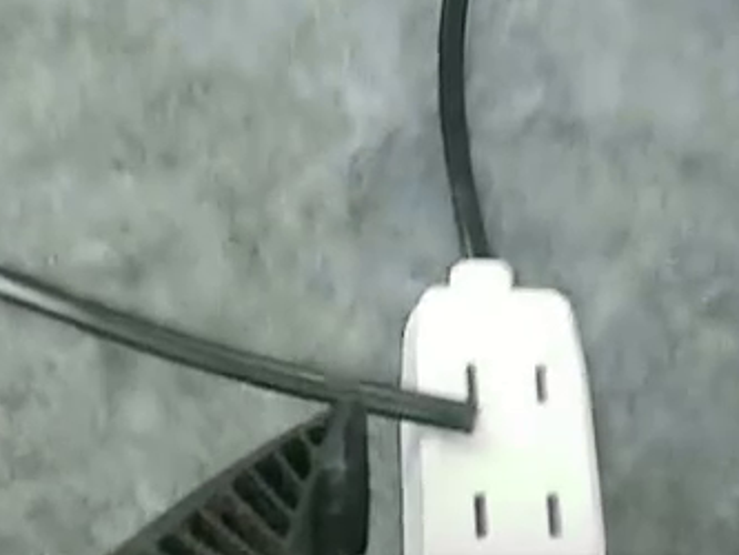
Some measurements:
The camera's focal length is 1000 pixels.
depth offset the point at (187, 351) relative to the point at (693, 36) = -4.1 cm
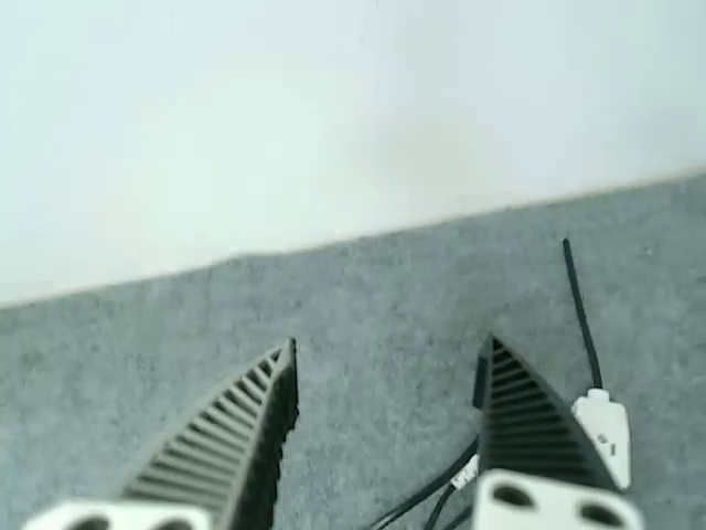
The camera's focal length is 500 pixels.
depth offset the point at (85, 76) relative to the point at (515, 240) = -12.0 cm
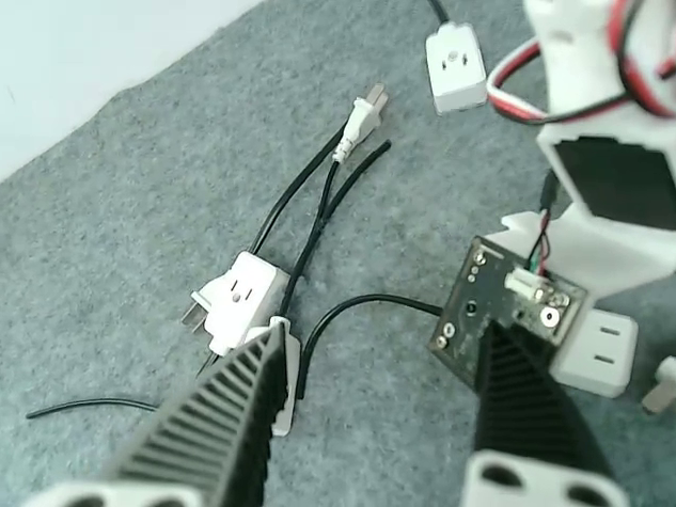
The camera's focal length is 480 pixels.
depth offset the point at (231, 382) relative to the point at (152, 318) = -20.5 cm
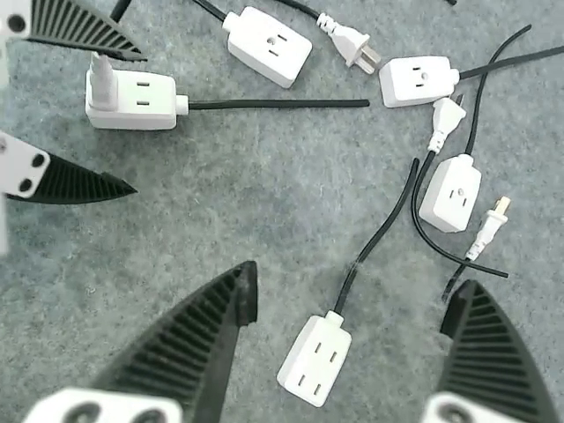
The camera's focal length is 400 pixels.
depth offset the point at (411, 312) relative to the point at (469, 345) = 19.6 cm
